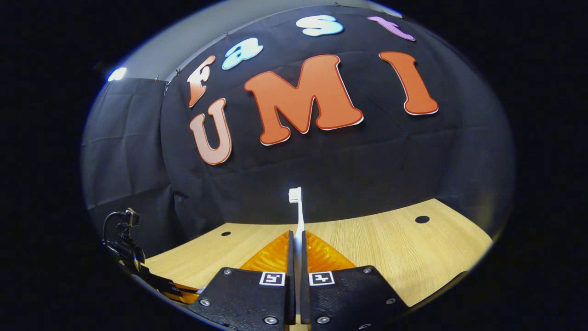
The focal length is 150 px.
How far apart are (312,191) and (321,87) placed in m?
0.429

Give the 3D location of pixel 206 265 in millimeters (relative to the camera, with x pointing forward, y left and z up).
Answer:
(345, 314, -389)

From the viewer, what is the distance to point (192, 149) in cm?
69.1

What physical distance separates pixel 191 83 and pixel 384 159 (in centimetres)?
107.6

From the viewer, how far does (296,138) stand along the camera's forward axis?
50.5cm

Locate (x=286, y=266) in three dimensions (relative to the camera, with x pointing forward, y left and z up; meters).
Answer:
(0.081, 0.006, -0.075)

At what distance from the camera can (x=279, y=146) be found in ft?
1.750

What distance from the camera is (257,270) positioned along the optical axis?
74mm

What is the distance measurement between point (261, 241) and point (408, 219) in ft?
1.953

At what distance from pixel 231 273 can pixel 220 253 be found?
0.555 meters

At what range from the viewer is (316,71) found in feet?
1.263

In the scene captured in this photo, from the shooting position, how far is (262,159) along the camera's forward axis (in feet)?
1.879

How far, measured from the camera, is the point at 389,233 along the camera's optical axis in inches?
14.82

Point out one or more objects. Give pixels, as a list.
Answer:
- white toothbrush (300, 229)

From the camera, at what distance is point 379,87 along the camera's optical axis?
350mm

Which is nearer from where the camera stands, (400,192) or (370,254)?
(370,254)

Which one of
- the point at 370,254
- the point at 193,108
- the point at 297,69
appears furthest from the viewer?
the point at 193,108

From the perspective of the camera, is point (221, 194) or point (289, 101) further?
point (221, 194)
